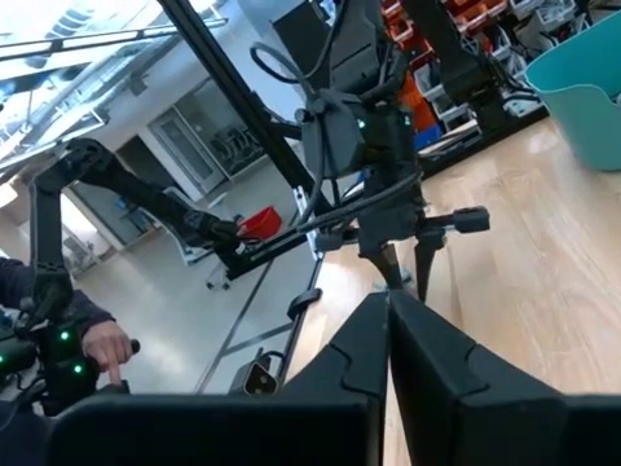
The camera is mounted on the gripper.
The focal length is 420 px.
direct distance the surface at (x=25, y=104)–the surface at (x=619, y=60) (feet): 18.5
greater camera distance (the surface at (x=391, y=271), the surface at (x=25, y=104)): surface at (x=25, y=104)
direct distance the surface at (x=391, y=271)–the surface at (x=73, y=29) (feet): 15.6
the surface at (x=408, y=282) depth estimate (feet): 1.6
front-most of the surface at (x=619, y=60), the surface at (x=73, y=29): surface at (x=619, y=60)
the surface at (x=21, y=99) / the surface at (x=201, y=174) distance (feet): 6.5
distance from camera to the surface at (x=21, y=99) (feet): 15.6
